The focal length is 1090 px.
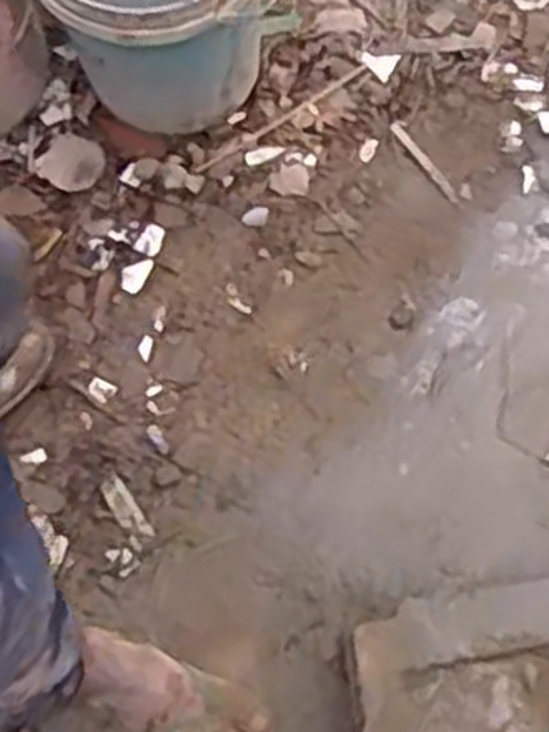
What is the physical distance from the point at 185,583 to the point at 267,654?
137mm

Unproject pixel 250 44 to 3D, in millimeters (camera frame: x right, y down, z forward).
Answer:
(-37, -467, 1554)

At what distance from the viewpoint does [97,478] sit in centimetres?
146.2

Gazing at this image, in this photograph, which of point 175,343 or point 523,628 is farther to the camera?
point 175,343

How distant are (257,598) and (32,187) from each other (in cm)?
66.1

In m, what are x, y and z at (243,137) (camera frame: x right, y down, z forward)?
(-0.046, -0.334, 1.576)

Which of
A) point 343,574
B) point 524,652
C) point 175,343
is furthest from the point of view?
point 175,343

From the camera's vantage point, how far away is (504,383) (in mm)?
1428

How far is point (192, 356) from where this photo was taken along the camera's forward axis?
149.5cm

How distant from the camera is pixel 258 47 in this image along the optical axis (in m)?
1.58

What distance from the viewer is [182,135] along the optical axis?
1578mm

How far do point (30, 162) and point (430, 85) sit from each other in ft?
1.96

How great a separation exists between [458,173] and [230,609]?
0.67m

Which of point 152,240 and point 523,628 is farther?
point 152,240

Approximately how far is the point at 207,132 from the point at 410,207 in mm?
319

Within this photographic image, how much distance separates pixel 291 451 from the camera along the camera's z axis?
1434mm

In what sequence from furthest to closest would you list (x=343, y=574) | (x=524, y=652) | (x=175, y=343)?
(x=175, y=343)
(x=343, y=574)
(x=524, y=652)

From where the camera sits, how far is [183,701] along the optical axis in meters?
1.31

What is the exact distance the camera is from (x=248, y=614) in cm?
137.8

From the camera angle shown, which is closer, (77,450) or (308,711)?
(308,711)

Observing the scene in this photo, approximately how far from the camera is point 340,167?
61.13 inches

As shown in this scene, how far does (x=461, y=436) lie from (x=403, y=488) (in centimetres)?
10.2

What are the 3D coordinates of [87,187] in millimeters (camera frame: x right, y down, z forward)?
(-270, -258, 1578)
